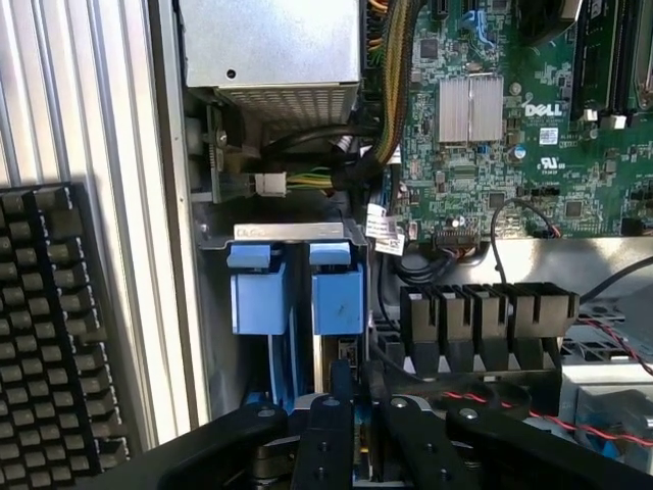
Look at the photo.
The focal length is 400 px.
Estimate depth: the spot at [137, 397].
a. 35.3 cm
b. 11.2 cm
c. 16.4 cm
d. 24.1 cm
a.
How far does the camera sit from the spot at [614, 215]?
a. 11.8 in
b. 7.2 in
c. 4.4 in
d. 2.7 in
a.
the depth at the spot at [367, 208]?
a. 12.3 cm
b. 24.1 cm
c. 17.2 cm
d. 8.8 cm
b.
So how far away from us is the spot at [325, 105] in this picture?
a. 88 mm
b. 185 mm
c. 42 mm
b.
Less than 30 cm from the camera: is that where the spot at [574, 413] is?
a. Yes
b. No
a.
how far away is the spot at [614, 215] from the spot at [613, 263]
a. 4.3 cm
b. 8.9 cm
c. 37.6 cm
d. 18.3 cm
a.
